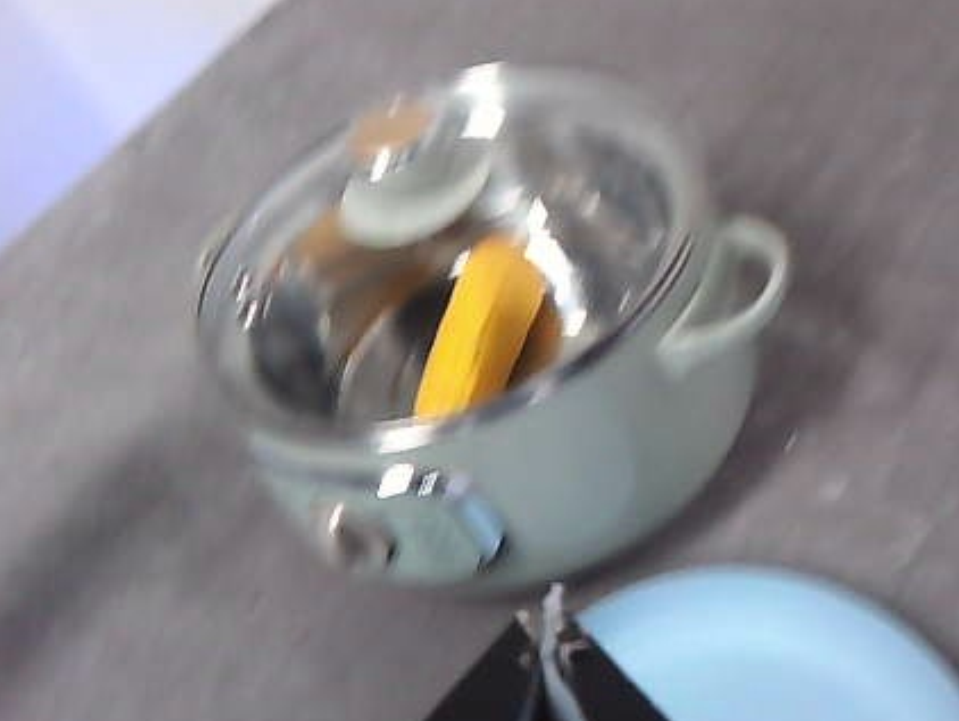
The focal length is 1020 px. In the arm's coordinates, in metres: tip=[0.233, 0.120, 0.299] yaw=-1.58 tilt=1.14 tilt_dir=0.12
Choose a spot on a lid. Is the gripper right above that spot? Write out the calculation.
Lid: at (555, 167)
Going straight down, the gripper lands: below the picture
Error right in the picture: about -0.041 m
Error up in the picture: about 0.386 m
Picture right, in the arm's axes = (cos(yaw), sin(yaw)) = (cos(-1.58), sin(-1.58)) = (-0.009, -1.000)
Picture up, in the arm's axes = (-sin(yaw), cos(yaw)) = (1.000, -0.009)
Move = error right * picture right + error up * picture up = -0.041 * (-0.009, -1.000) + 0.386 * (1.000, -0.009) = (0.386, 0.038) m
Goal = tip + move = (0.233, 0.120) + (0.386, 0.038) = (0.619, 0.158) m
Length of the move = sqrt(0.386^2 + 0.038^2) = 0.388 m
Lined up (within 0.02 m)? 0.388 >= 0.02, so no
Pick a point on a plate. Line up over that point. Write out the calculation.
Plate: at (791, 678)
Going straight down, the gripper lands: below the picture
Error right in the picture: about 0.033 m
Error up in the picture: about 0.145 m
Picture right, in the arm's axes = (cos(yaw), sin(yaw)) = (cos(-1.58), sin(-1.58)) = (-0.009, -1.000)
Picture up, in the arm's axes = (-sin(yaw), cos(yaw)) = (1.000, -0.009)
Move = error right * picture right + error up * picture up = 0.033 * (-0.009, -1.000) + 0.145 * (1.000, -0.009) = (0.145, -0.034) m
Goal = tip + move = (0.233, 0.120) + (0.145, -0.034) = (0.378, 0.086) m
Length of the move = sqrt(0.145^2 + (-0.034)^2) = 0.149 m
Lined up already (within 0.02 m)? 0.149 >= 0.02, so no
